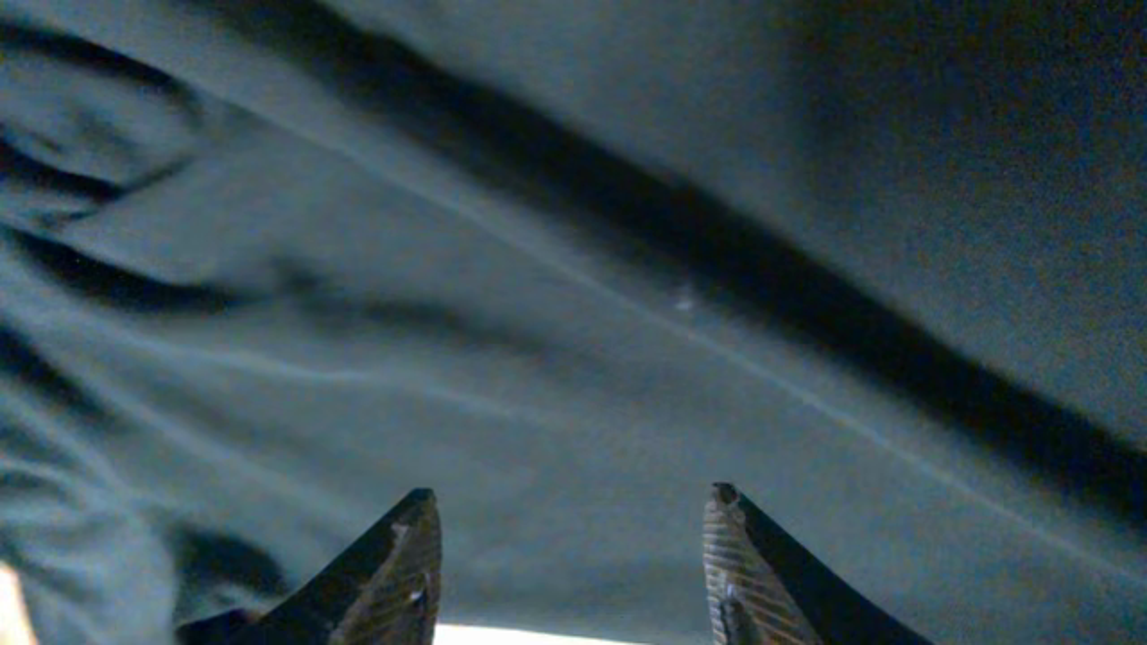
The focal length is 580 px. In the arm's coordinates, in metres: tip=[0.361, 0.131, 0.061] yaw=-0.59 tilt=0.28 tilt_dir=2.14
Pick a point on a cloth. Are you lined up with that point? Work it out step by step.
Cloth: at (551, 258)
Going straight down, the gripper lands at: (637, 361)
Error right in the picture ≈ -0.025 m
Error up in the picture ≈ 0.028 m
Picture right, in the arm's axes = (cos(yaw), sin(yaw)) = (cos(-0.59), sin(-0.59)) = (0.831, -0.556)
Picture up, in the arm's axes = (-sin(yaw), cos(yaw)) = (0.556, 0.831)
Move = error right · picture right + error up · picture up = -0.025 · (0.831, -0.556) + 0.028 · (0.556, 0.831) = (-0.005, 0.037) m
New position = tip + move = (0.361, 0.131) + (-0.005, 0.037) = (0.356, 0.168) m
Length of the move = √((-0.005)² + 0.037²) = 0.037 m
Lined up (within 0.02 m)? 0.037 ≥ 0.02, so no
